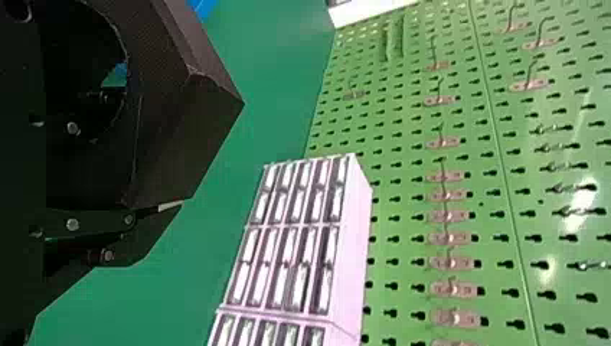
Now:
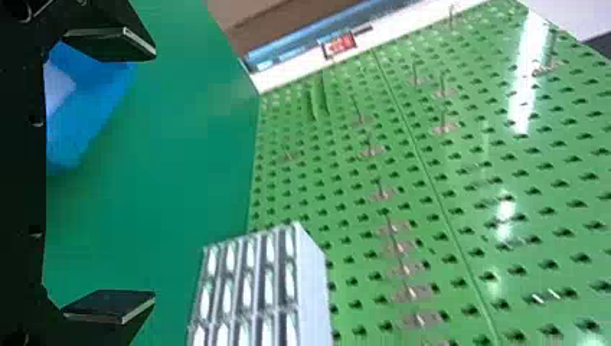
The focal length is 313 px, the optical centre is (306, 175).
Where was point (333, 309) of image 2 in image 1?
[372, 238]
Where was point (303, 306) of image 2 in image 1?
[344, 223]
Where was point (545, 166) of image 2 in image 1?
out of view
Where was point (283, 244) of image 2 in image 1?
[336, 169]
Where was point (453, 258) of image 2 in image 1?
[501, 214]
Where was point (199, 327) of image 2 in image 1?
[254, 228]
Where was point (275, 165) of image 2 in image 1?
[339, 100]
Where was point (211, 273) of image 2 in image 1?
[268, 185]
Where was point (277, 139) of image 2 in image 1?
[345, 75]
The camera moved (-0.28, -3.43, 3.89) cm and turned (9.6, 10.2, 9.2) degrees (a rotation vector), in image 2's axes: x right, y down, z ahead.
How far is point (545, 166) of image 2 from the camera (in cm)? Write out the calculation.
Same point in image 1: out of view, so can't triangulate
Estimated depth ≈ 65.2 cm
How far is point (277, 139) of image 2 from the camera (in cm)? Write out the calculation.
Same point in image 1: (345, 75)
Lens distortion: small
Without the rotation = (345, 75) rotated by (-9.6, -10.2, -9.2) degrees = (277, 130)
Disparity in y = 130 - 139 = -9 px, too small to triangulate
Estimated depth ≈ 109.3 cm
